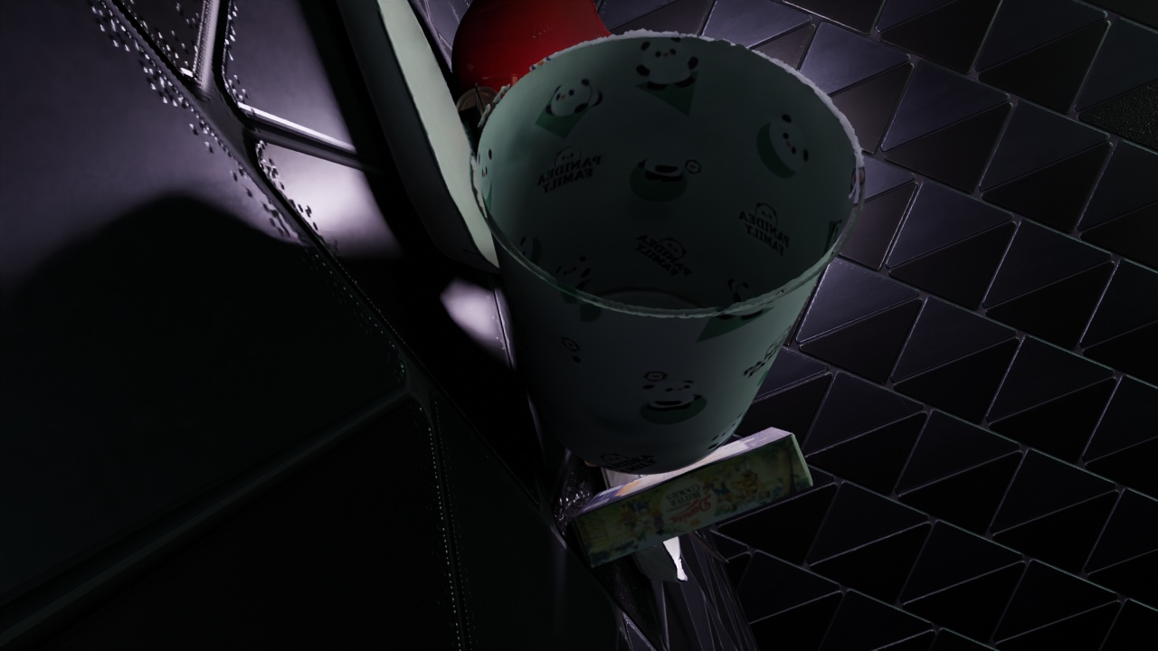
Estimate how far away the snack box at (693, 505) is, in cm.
70.2
